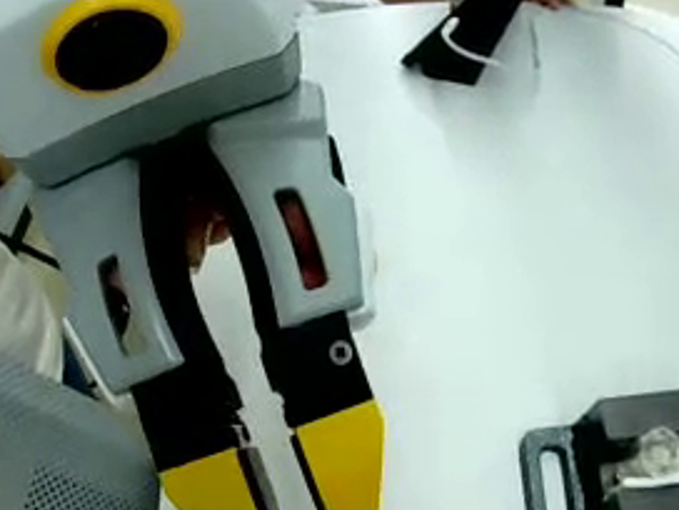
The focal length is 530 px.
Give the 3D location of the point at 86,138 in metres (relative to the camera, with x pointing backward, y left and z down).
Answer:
(-0.114, 0.059, -0.030)

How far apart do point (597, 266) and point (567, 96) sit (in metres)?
0.20

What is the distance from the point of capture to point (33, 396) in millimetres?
217

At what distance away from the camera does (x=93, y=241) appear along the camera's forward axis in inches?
5.01

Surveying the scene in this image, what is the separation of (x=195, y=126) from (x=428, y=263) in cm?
21.2

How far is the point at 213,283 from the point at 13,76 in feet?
0.83

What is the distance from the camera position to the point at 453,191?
0.36 meters

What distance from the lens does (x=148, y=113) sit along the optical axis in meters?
0.12

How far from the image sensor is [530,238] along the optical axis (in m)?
0.32

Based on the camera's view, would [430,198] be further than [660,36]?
No

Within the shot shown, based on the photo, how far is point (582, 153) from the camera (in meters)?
0.37

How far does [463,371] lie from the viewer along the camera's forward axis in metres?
0.27

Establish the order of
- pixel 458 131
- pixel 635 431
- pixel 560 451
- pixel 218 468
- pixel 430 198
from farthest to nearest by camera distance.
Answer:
pixel 458 131, pixel 430 198, pixel 560 451, pixel 635 431, pixel 218 468

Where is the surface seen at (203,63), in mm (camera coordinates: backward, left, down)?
(-107, 28, -42)

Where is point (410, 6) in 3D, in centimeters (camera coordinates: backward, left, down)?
(-57.9, -8.5, -29.9)

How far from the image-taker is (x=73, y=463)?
0.759ft

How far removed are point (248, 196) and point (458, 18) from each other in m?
0.35

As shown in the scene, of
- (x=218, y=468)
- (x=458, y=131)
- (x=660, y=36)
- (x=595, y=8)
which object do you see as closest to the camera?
(x=218, y=468)

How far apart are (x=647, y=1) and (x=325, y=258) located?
2997 millimetres

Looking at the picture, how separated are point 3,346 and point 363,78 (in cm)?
37.4

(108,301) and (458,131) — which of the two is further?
(458,131)

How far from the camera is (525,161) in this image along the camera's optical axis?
0.37m

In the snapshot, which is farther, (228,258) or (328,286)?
(228,258)
